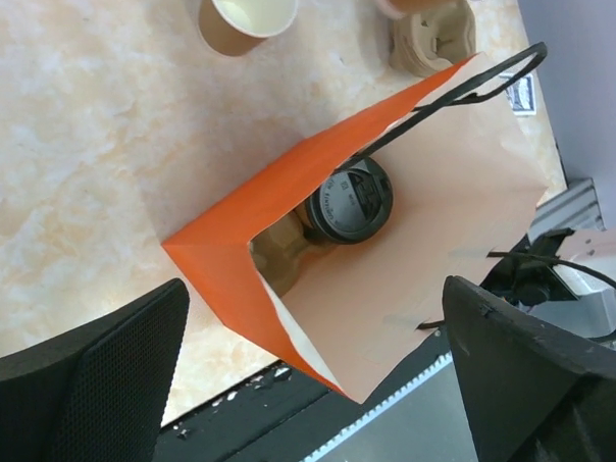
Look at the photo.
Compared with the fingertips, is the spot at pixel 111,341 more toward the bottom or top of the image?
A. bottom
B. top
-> A
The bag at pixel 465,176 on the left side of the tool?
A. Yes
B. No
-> B
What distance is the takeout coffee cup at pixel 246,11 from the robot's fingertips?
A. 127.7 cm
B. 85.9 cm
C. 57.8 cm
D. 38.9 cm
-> D
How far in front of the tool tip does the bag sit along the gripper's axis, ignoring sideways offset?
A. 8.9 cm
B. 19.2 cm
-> B
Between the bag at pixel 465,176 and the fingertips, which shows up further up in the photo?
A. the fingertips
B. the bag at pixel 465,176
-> B
